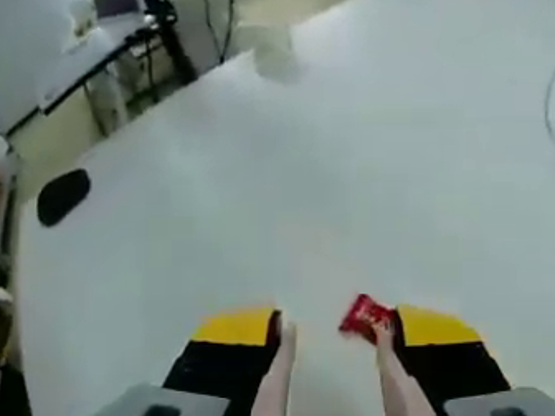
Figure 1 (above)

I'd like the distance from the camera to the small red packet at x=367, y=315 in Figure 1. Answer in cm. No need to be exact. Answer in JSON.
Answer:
{"value_cm": 21}
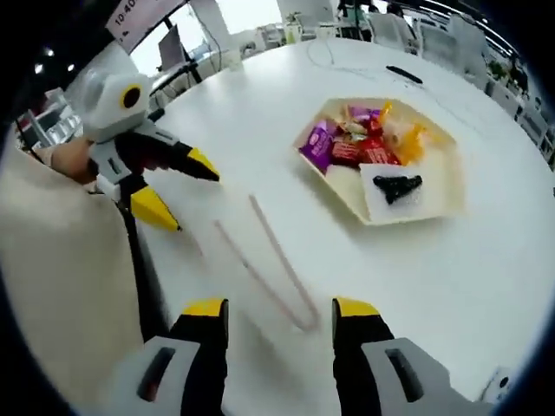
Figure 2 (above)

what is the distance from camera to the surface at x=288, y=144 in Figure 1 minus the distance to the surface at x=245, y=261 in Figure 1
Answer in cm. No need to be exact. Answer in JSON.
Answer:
{"value_cm": 8}
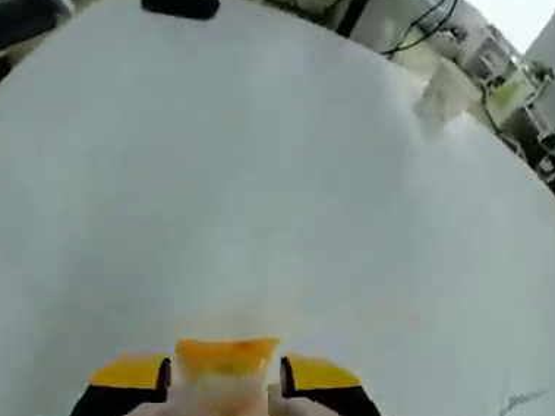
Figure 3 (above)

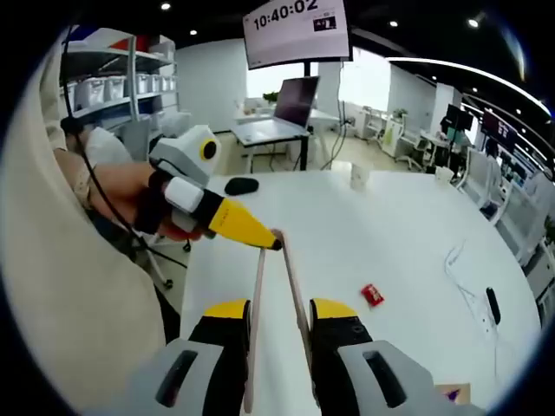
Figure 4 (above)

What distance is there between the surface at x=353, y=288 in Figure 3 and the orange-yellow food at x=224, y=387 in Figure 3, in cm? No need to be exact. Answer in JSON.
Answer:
{"value_cm": 12}
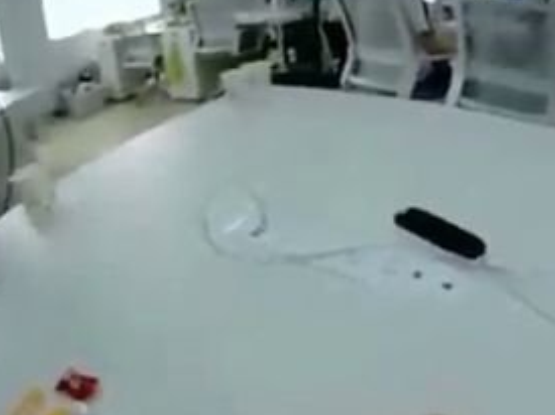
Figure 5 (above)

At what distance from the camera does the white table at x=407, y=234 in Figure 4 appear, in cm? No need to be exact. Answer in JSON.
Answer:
{"value_cm": 39}
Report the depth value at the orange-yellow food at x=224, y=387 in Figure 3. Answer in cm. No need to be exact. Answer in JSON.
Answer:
{"value_cm": 13}
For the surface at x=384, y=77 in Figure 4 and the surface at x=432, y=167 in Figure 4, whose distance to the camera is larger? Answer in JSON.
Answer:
{"value": "surface at x=384, y=77 in Figure 4"}
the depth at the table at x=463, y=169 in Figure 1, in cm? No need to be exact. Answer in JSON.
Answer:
{"value_cm": 26}
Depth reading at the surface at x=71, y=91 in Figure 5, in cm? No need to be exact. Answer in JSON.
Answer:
{"value_cm": 448}
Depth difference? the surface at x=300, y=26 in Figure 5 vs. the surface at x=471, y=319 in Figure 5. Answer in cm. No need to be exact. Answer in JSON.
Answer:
{"value_cm": 350}
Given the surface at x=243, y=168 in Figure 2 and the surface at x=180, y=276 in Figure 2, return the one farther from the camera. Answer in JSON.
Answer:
{"value": "surface at x=243, y=168 in Figure 2"}
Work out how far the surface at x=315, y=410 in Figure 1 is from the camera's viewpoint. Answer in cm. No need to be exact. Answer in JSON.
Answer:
{"value_cm": 19}
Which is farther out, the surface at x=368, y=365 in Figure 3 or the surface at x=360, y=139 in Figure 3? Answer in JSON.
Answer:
{"value": "surface at x=360, y=139 in Figure 3"}
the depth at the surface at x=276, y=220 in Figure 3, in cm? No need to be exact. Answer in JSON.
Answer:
{"value_cm": 22}
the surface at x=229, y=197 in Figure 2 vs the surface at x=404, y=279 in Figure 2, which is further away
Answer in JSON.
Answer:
{"value": "surface at x=229, y=197 in Figure 2"}
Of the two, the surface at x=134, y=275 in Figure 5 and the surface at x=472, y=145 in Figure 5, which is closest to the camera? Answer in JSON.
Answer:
{"value": "surface at x=134, y=275 in Figure 5"}
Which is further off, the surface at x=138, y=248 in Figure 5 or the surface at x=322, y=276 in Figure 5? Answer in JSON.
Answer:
{"value": "surface at x=138, y=248 in Figure 5"}
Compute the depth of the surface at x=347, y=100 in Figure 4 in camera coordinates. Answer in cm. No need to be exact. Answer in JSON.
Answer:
{"value_cm": 391}
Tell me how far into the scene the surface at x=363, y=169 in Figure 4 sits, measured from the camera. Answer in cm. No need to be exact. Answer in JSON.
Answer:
{"value_cm": 52}
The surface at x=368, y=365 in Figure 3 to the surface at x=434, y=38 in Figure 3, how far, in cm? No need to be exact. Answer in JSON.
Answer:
{"value_cm": 462}
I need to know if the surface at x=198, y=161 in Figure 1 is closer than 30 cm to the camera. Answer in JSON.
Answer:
{"value": false}
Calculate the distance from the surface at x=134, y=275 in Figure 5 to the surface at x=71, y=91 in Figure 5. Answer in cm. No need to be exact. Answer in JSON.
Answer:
{"value_cm": 482}
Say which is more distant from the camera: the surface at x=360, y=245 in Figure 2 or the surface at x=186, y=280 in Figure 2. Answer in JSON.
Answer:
{"value": "surface at x=186, y=280 in Figure 2"}
